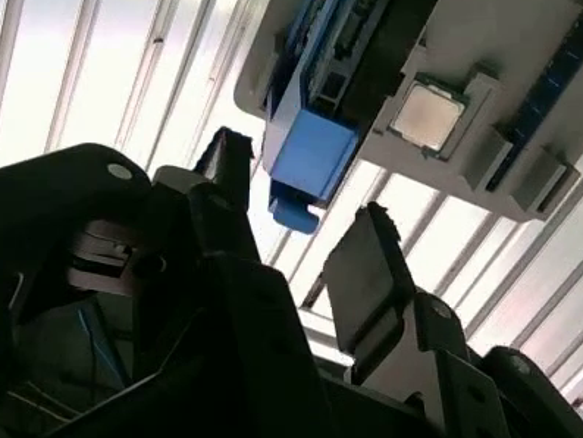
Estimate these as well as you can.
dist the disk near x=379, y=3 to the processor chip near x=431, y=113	17 cm
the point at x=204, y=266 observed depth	10 cm
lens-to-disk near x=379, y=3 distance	17 cm
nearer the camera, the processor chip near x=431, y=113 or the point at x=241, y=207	the point at x=241, y=207
